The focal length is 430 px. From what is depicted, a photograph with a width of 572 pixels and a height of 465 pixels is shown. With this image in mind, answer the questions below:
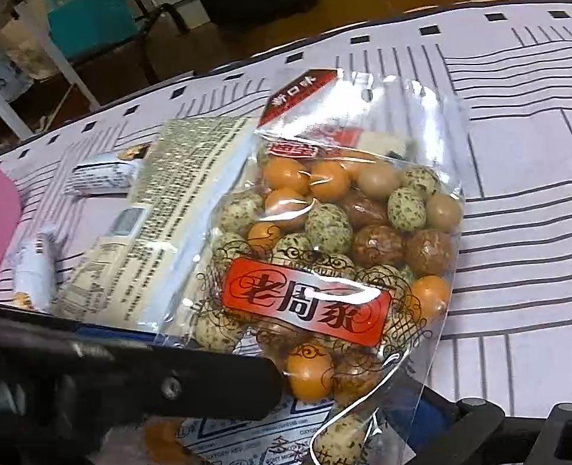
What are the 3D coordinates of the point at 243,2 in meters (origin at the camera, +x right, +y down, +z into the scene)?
(-0.125, -0.765, 1.315)

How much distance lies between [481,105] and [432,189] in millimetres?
125

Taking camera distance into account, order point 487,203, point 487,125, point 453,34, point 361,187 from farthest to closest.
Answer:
point 453,34 → point 487,125 → point 487,203 → point 361,187

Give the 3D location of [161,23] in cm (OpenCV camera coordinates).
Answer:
(-45.1, -80.3, 149.9)

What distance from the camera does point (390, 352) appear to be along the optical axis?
0.393 ft

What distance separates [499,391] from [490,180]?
0.10 meters

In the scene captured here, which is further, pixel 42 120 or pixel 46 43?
pixel 42 120

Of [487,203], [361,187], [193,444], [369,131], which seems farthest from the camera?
[487,203]

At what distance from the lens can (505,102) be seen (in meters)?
0.23

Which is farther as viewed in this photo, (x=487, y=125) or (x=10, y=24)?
(x=10, y=24)

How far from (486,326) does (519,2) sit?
288 millimetres

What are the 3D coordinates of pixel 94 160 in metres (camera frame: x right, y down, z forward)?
(-0.135, -0.054, 0.293)

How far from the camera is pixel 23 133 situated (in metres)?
0.96

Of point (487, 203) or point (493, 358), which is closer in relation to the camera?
point (493, 358)

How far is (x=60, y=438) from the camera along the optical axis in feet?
0.19

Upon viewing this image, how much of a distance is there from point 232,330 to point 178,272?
0.05 meters

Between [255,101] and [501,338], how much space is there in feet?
0.75

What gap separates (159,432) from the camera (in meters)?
0.12

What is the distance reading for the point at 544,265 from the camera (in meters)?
0.16

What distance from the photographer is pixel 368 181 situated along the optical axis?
146mm

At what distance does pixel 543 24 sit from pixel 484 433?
309 mm

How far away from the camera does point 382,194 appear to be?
0.468ft

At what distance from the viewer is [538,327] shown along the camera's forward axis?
14.9 centimetres
